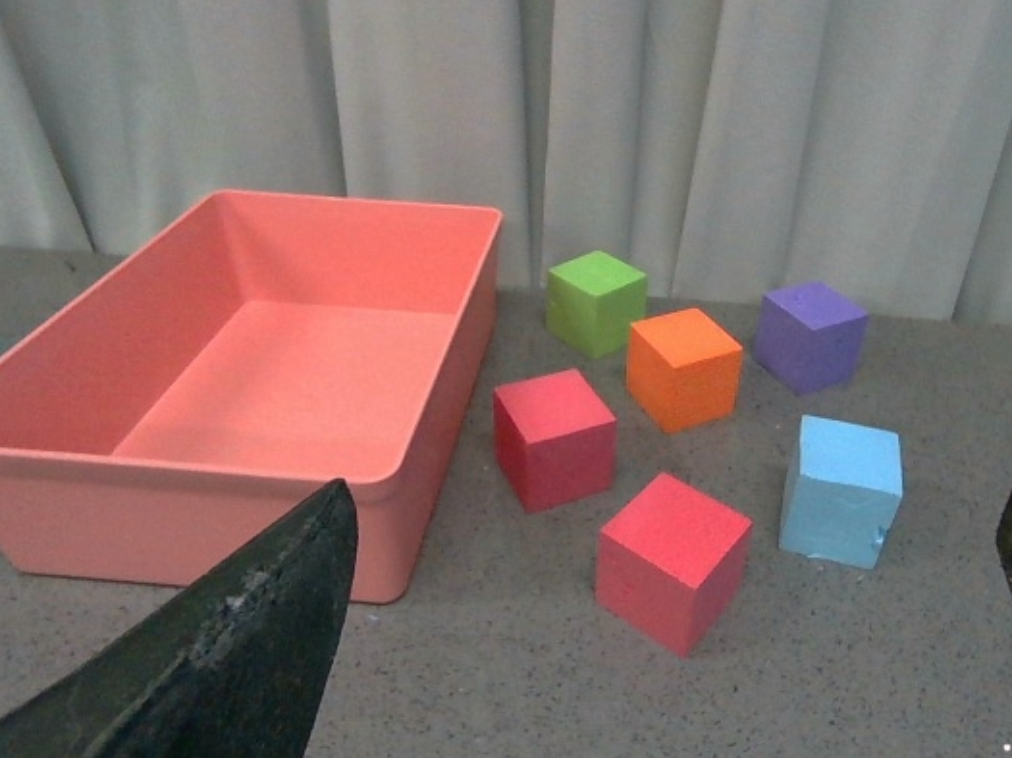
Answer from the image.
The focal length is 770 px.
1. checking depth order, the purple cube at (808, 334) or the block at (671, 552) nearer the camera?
block
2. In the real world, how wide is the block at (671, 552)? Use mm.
79
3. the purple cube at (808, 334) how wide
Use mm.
80
